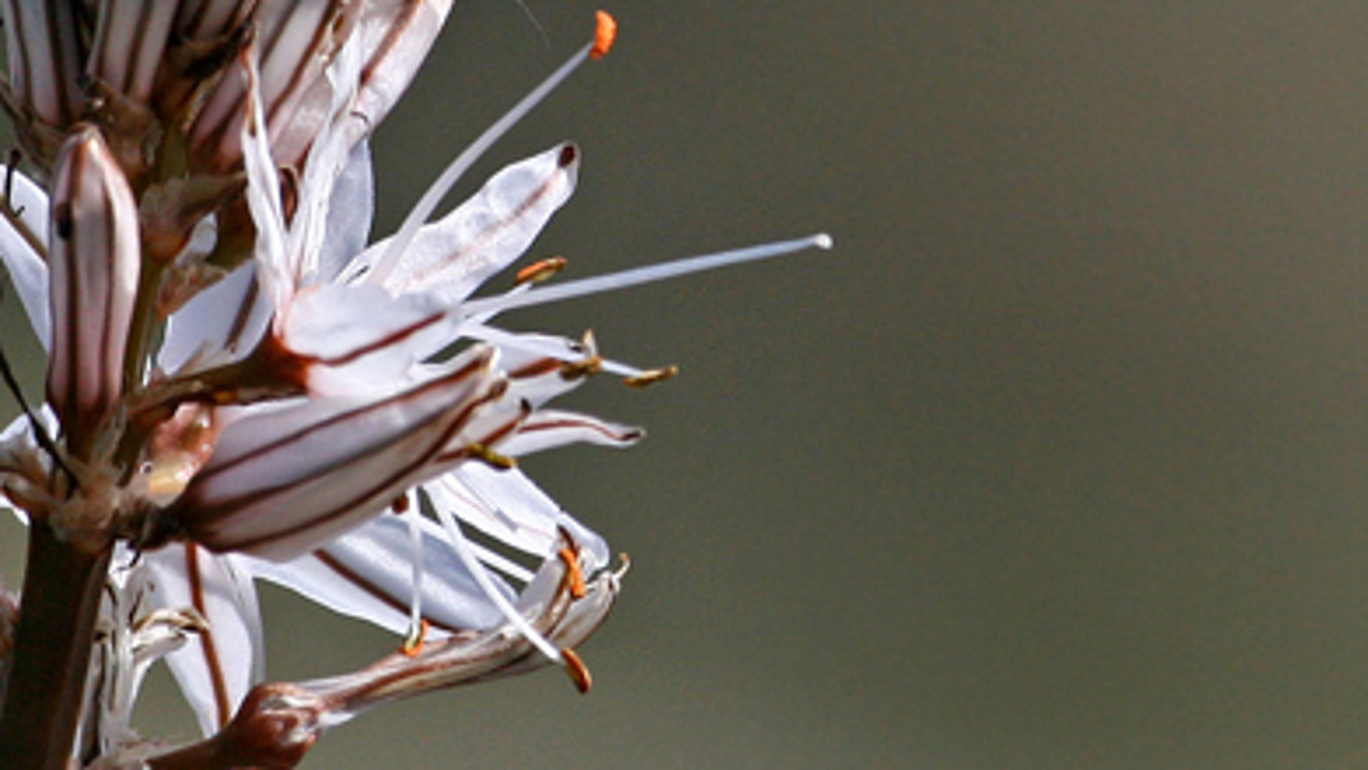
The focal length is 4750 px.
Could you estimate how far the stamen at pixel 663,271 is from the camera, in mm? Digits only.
201
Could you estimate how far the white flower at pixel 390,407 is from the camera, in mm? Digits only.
175
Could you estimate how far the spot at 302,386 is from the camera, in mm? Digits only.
177
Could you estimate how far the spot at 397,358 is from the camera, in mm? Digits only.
178
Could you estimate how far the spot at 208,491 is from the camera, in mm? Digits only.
176
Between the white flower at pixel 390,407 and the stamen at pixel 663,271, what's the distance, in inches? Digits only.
1.1
